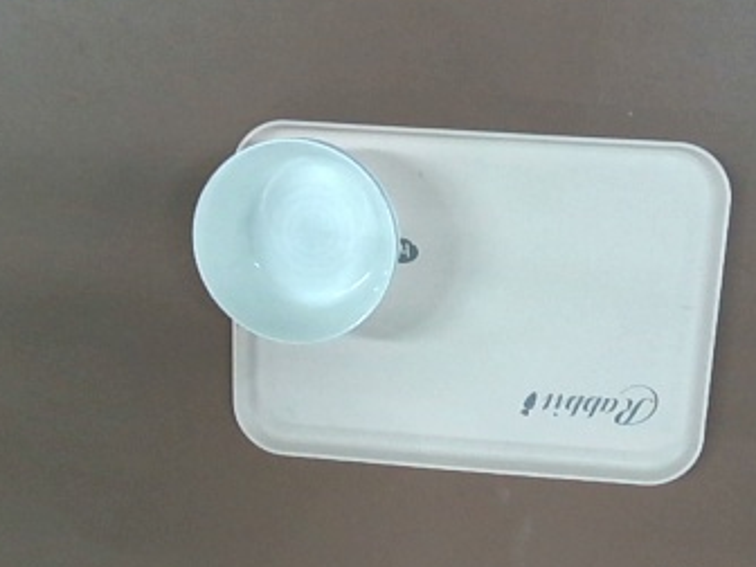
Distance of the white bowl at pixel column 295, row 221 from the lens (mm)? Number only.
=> 538
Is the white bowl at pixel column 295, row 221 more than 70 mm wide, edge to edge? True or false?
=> true
